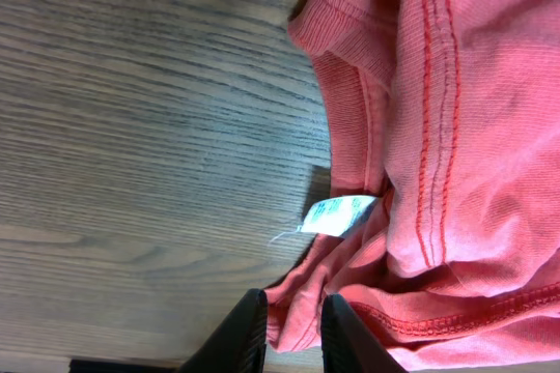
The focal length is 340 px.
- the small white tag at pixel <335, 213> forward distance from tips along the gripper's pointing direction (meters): 0.06
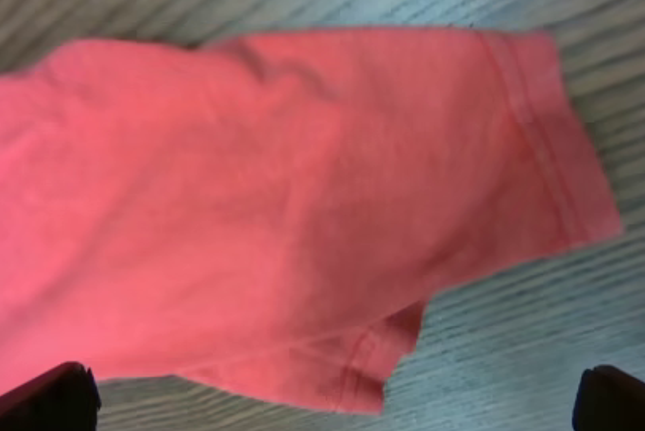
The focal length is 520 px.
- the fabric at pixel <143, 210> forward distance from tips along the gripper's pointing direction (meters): 0.13
